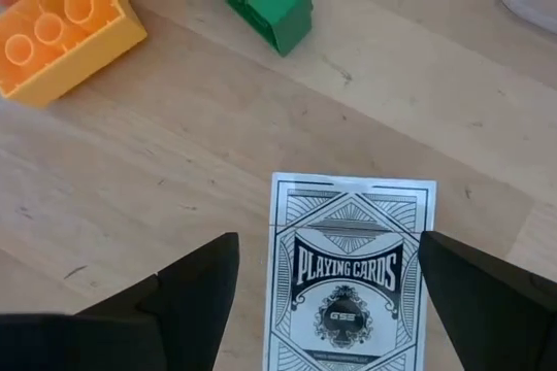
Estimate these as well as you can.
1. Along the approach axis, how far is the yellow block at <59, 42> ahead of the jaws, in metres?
0.055m.
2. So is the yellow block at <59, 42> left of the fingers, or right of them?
Left.
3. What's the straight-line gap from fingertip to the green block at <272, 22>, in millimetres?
84mm.
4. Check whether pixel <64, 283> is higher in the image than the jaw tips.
No.
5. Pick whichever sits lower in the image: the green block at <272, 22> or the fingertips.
The fingertips.
